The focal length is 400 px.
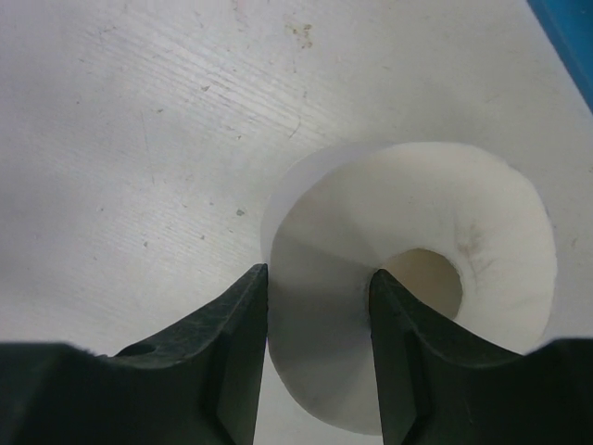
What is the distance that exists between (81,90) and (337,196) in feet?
0.733

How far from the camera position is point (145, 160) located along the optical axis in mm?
280

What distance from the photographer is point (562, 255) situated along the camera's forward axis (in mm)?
299

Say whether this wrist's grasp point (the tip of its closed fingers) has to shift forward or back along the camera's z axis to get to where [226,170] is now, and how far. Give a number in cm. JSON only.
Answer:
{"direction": "forward", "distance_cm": 13.3}

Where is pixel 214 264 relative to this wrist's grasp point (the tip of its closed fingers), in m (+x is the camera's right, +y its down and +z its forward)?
(-0.067, 0.012, 0.145)

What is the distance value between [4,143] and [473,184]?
0.961 ft

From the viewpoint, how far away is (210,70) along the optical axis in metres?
0.271

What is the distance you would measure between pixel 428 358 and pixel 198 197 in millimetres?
241

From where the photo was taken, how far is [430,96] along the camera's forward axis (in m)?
0.276

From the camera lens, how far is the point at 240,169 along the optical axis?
0.283m

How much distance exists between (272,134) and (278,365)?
0.178m

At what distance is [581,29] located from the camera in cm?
25.9

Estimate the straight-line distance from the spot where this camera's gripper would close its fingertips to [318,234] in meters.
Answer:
0.023

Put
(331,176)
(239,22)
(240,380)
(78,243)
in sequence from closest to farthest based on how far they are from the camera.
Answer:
(240,380), (331,176), (239,22), (78,243)

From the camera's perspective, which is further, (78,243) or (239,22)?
(78,243)

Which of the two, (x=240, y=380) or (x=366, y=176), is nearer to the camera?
(x=240, y=380)

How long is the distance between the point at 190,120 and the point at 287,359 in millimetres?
192

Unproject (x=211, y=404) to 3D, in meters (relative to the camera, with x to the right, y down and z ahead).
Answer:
(-0.014, 0.030, 0.068)

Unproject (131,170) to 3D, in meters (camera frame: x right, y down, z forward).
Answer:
(-0.112, -0.035, 0.281)

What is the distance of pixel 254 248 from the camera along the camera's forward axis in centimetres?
29.2

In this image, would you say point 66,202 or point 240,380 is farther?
point 66,202

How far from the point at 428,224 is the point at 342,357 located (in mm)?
55

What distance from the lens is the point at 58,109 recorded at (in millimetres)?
273

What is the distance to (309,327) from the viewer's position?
13.7cm

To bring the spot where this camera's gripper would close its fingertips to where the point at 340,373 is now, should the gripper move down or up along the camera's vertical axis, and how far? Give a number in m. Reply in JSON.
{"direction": "down", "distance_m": 0.035}

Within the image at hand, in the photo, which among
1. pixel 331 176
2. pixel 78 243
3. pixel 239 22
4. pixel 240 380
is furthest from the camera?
pixel 78 243

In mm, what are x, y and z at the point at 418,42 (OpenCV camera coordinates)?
(84, -124, 270)
